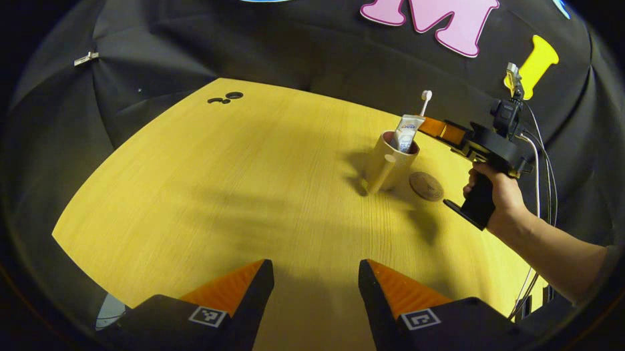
Locate a coaster with one point.
Answer:
(427, 185)
Tell me which of the toothpaste and the spot at (449, 38) is more distant from the lens.
Answer:
The spot at (449, 38)
Find the cup. Give the pixel, then the depth in inches.
Answer:
(390, 162), 12.1 inches
